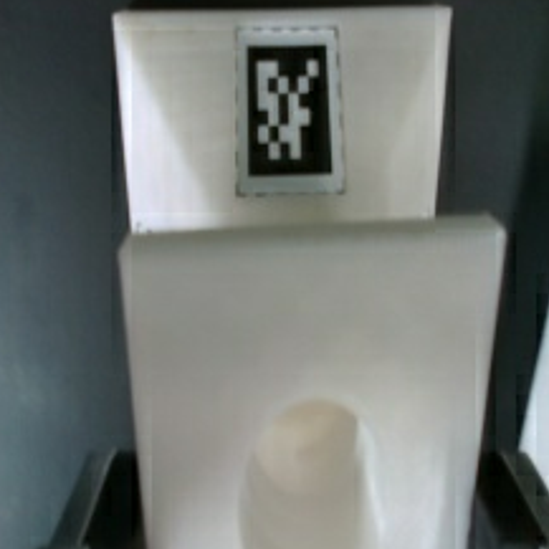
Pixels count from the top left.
What depth would a depth sensor at the camera report for the point at <206, 218>?
Close to 3.6in.
How far is the point at <441, 213> from where the picture was taken?
The camera is 4.9in from the point at <441, 213>.
Range to the point at <24, 208>?
I'd estimate 4.6in.
What's the distance from my viewpoint to the point at <196, 160>?
Roughly 3.5in from the viewpoint.
What is the depth value of the point at <102, 77>?
4.3in, roughly.
